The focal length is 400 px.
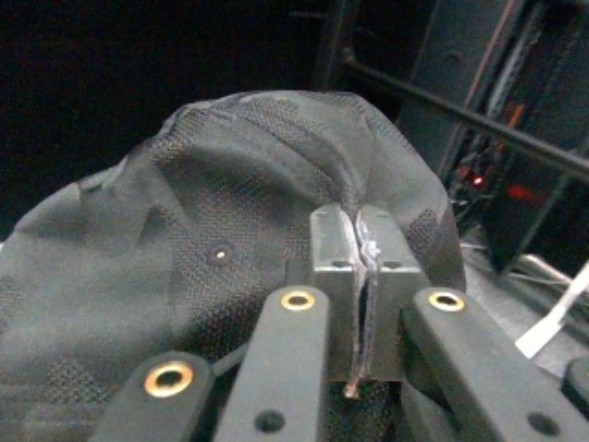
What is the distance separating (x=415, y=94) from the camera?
3.726 feet

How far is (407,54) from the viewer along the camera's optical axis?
1.331 meters

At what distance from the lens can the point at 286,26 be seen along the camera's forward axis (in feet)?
4.007

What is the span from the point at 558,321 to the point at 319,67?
1.322m

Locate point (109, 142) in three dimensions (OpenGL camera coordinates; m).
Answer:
(-0.530, 0.225, -1.165)

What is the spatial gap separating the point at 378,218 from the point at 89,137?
119.9 cm

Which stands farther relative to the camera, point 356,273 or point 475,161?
point 475,161

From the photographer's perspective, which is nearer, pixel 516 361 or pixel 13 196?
pixel 516 361

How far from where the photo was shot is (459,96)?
4.139 feet

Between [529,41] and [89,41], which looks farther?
[529,41]

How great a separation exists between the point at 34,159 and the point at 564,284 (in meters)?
2.111

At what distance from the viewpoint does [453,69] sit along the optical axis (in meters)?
1.255

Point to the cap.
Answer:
(197, 267)

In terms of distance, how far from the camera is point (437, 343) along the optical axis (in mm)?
62

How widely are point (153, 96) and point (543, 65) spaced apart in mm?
1563

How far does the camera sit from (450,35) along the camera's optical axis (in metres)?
1.241

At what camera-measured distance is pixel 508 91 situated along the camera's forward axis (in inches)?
69.26

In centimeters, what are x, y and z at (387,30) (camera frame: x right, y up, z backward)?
(30.3, 61.9, -128.4)
